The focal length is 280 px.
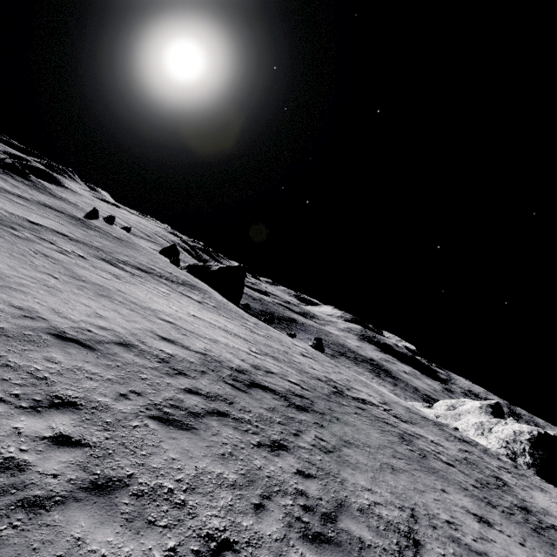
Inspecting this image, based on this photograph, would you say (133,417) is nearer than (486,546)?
Yes

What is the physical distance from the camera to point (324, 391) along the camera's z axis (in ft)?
55.5

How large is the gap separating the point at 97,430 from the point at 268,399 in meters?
6.95

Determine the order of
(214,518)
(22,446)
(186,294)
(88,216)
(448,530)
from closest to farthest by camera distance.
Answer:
(22,446), (214,518), (448,530), (186,294), (88,216)

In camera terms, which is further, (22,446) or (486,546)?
(486,546)

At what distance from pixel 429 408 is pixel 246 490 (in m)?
46.5

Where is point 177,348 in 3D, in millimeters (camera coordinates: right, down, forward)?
(-4269, 2950, 11727)

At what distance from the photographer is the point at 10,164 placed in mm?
43375

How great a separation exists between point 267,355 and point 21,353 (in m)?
13.3

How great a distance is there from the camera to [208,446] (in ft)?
22.2

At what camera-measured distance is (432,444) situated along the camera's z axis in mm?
17406

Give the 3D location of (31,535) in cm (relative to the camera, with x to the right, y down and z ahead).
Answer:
(-309, 322, 348)

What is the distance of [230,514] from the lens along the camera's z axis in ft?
17.2

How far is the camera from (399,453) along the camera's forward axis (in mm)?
13070

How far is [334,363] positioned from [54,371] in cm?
2686

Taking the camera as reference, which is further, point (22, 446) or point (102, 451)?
point (102, 451)

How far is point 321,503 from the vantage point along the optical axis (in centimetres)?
689

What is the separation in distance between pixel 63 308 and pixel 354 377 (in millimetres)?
23777

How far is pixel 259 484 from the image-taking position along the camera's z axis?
21.1ft

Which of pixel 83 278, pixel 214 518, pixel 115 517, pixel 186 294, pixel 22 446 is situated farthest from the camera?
pixel 186 294

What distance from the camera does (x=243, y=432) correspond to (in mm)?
8172

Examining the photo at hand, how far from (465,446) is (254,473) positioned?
22.3 metres

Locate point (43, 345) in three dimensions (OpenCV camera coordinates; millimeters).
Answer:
(-6175, 1753, 7332)
